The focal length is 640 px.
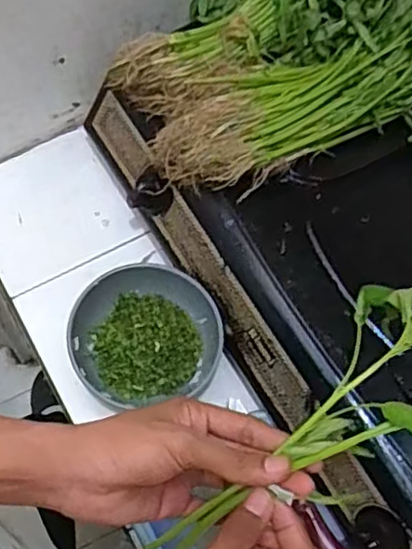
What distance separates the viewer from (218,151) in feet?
2.057

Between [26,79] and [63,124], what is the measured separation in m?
0.099

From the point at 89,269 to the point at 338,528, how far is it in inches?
15.67

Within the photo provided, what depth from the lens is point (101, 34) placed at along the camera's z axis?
0.731m

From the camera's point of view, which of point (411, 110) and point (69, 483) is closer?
point (69, 483)

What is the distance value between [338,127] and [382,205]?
91mm

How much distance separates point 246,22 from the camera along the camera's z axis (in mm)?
662

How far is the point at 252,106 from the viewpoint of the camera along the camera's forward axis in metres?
0.640

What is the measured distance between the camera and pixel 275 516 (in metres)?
0.359

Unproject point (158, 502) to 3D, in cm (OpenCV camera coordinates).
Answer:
(-2.9, 14.4, 39.2)

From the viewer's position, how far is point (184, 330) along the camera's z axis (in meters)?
0.707

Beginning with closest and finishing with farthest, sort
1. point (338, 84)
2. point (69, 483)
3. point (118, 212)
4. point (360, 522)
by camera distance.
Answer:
point (69, 483)
point (360, 522)
point (338, 84)
point (118, 212)

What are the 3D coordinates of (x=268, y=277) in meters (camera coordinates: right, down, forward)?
(0.060, 0.005, 0.654)

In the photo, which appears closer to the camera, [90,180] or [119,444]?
[119,444]

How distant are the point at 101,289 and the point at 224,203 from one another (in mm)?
155

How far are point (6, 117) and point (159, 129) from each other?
193mm

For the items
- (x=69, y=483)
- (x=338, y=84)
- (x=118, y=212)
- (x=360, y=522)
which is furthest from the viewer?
(x=118, y=212)

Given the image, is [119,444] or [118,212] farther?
[118,212]

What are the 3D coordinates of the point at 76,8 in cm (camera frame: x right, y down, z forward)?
(-13.3, -26.5, 68.1)

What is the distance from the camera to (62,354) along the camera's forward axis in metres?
0.761

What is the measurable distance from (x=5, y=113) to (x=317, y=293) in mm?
403

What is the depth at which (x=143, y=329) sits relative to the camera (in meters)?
0.675

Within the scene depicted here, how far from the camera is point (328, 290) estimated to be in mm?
637
